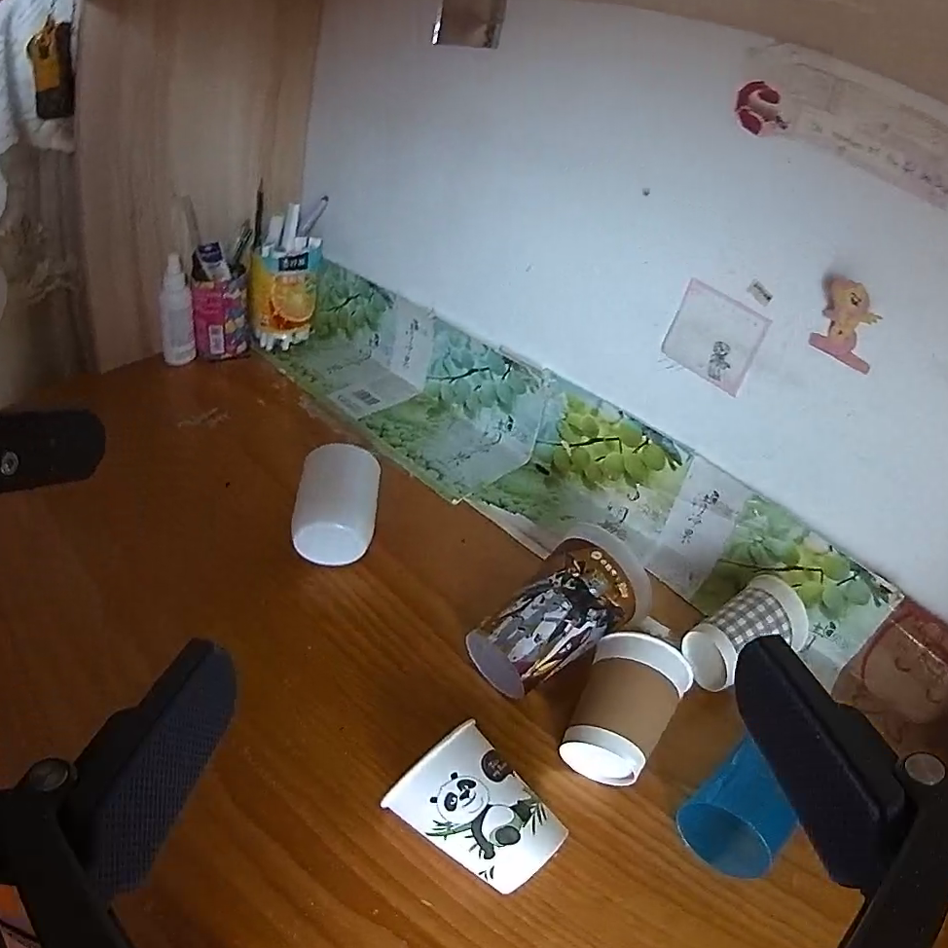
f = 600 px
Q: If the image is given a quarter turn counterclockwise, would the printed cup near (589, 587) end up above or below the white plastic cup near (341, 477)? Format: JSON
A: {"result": "above"}
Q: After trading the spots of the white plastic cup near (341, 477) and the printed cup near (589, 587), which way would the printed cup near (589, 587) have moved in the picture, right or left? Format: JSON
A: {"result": "left"}
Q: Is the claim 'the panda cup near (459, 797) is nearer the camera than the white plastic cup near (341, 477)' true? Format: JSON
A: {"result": "yes"}
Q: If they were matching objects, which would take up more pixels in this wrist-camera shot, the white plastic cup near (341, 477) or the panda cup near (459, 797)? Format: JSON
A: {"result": "the panda cup"}
